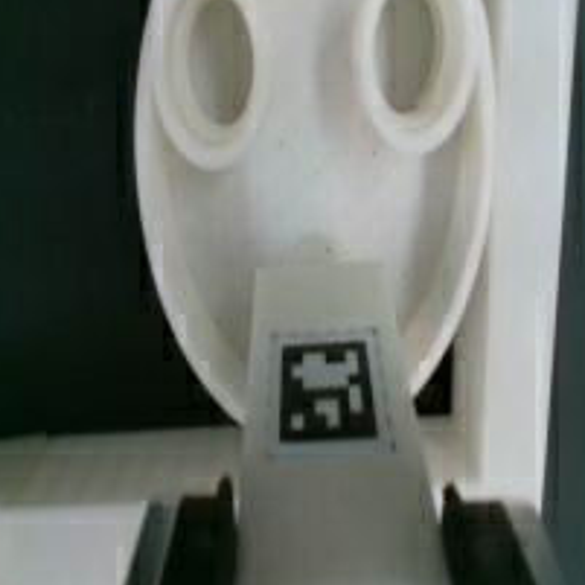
depth of pixel (446,467) = 6 inches
depth of the seat near (298,184) = 6 inches
pixel (344,152) camera distance = 6 inches
pixel (219,50) camera distance = 6 inches
depth reading for pixel (571,551) = 7 inches
